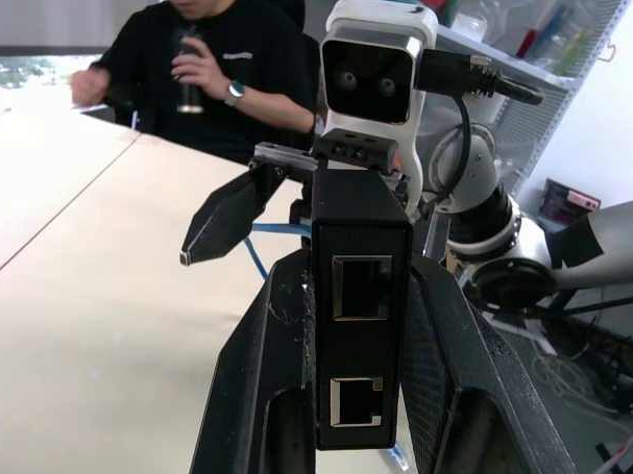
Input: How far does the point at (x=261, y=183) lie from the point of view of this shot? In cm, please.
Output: 18.6 cm
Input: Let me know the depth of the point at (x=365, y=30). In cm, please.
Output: 15.7 cm
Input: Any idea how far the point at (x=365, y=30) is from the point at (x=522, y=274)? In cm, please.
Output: 24.2 cm
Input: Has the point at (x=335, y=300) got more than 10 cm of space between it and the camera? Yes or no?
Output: no
